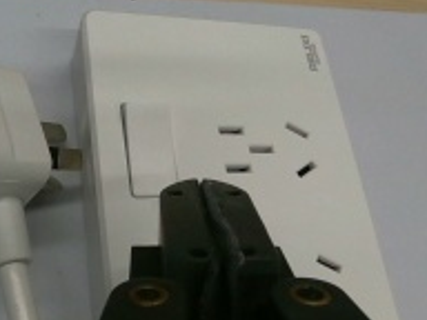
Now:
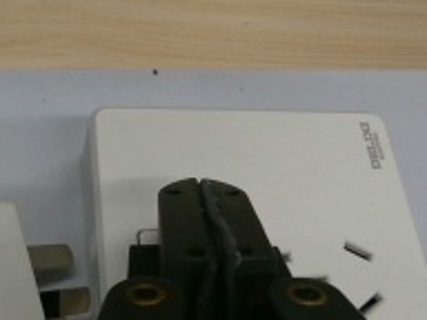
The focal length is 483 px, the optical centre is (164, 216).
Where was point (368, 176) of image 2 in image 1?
[306, 76]
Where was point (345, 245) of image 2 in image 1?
[287, 125]
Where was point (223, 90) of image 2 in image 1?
[190, 15]
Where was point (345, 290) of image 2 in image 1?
[286, 157]
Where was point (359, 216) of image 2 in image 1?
[298, 105]
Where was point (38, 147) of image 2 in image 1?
[35, 52]
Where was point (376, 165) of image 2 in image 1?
[313, 68]
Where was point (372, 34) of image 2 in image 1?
out of view
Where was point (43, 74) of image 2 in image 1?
out of view
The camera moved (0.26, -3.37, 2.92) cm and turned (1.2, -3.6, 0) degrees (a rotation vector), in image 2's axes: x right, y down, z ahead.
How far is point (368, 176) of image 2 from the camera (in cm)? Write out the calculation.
Match in image 1: (306, 76)
Lens distortion: small
Corrected for the turn = (306, 76) rotated by (-1.2, 3.6, 0) degrees = (339, 84)
Shift in y = 84 - 176 = -92 px
Pixels from centre = 84 - 216 = -132 px
Depth = (focal length · move down - pixels from centre · move ahead) / shift = (483 · (-3.37) - (-132) · 2.92) / (-92) = (-1627.71 - (-385.44)) / (-92) = -1242.27 / (-92) = 13.5 cm
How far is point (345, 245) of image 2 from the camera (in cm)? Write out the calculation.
Match in image 1: (287, 125)
Lens distortion: small
Corrected for the turn = (287, 125) rotated by (-1.2, 3.6, 0) degrees = (319, 134)
Shift in y = 134 - 245 = -111 px
Pixels from centre = 134 - 216 = -82 px
Depth = (focal length · move down - pixels from centre · move ahead) / shift = (483 · (-3.37) - (-82) · 2.92) / (-111) = (-1627.71 - (-239.44)) / (-111) = -1388.27 / (-111) = 12.5 cm
